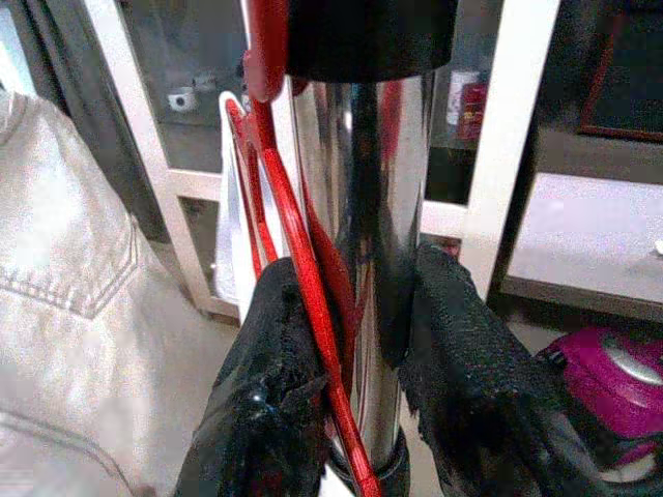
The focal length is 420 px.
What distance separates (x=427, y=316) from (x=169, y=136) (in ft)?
2.749

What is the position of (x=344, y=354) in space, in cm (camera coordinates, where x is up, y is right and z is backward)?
(-2.1, 0.2, -7.9)

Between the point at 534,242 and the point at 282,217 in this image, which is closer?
the point at 282,217

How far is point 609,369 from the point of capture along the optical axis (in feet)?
2.485

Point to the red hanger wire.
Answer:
[295, 238]

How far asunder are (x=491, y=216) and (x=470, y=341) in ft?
2.099

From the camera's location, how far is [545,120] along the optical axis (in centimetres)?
63.3

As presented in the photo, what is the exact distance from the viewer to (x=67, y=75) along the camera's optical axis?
1.001 meters

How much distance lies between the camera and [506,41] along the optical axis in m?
0.509

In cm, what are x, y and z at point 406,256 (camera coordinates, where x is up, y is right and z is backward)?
(-0.2, 1.2, -7.2)

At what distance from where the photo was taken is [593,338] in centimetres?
81.6

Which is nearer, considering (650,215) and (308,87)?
(308,87)

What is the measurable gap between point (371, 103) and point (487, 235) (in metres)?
0.666

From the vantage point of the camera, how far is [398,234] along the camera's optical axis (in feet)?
0.226

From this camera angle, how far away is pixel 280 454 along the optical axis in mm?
57

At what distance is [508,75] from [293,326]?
56.6 cm

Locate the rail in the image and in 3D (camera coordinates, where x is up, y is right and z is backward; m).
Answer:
(363, 207), at (0.006, 0.005, -0.065)

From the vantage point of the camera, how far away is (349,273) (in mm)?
71
